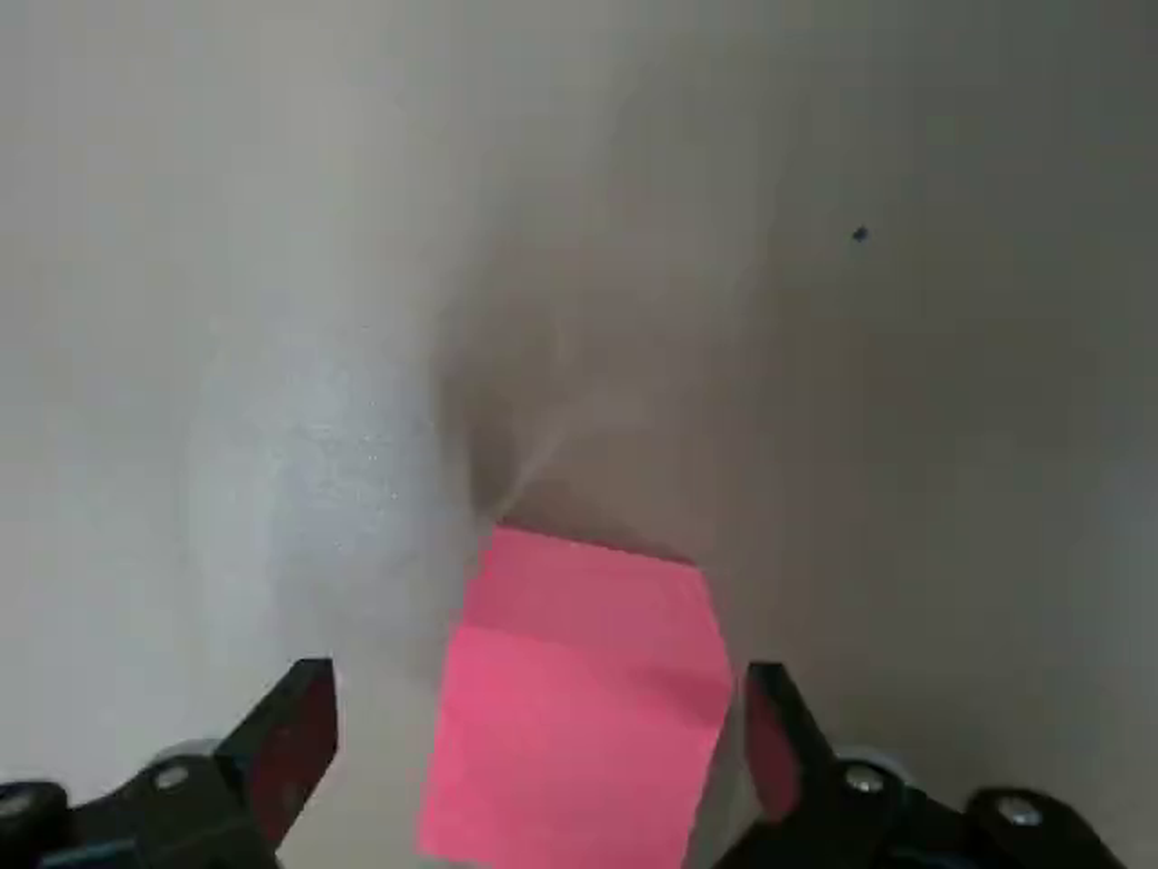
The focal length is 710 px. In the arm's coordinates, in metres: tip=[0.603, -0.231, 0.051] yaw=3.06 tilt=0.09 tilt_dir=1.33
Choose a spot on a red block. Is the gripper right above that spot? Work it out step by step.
Red block: pixel (581, 697)
Spot straight below the gripper: (545, 672)
Error right in the picture ≈ 0.009 m
Error up in the picture ≈ 0.003 m
Picture right, in the arm's axes = (cos(yaw), sin(yaw)) = (cos(3.06), sin(3.06)) = (-0.997, 0.082)
Picture up, in the arm's axes = (-sin(yaw), cos(yaw)) = (-0.082, -0.997)
Move = error right · picture right + error up · picture up = 0.009 · (-0.997, 0.082) + 0.003 · (-0.082, -0.997) = (-0.009, -0.002) m
New position = tip + move = (0.603, -0.231) + (-0.009, -0.002) = (0.594, -0.233) m
Distance to move = √((-0.009)² + (-0.002)²) = 0.009 m
Lined up (within 0.02 m)? 0.009 < 0.02, so yes
